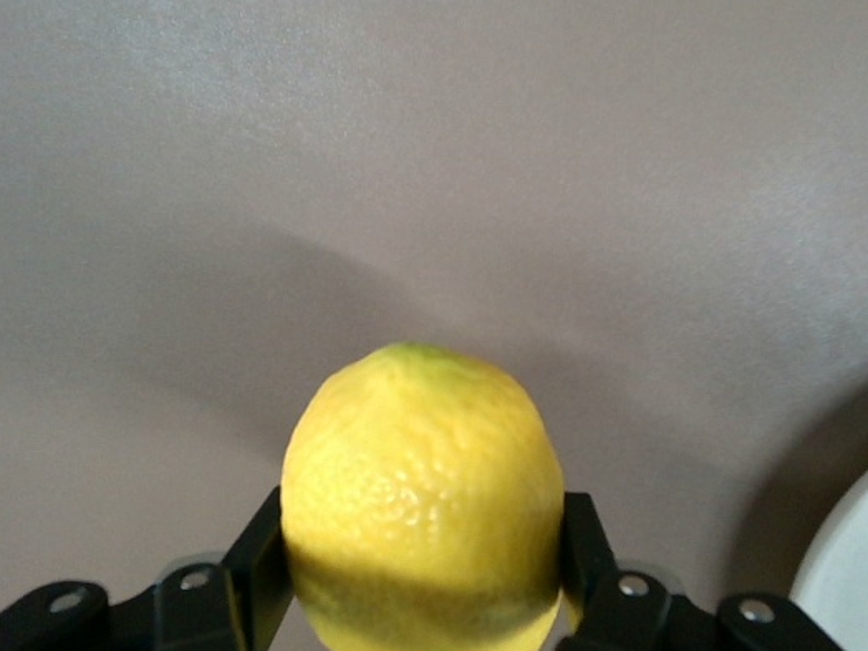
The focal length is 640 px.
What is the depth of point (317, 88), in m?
0.207
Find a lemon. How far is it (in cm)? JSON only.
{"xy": [421, 486], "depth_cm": 11.5}
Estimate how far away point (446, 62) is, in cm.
20.5
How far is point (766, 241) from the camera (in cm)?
21.4
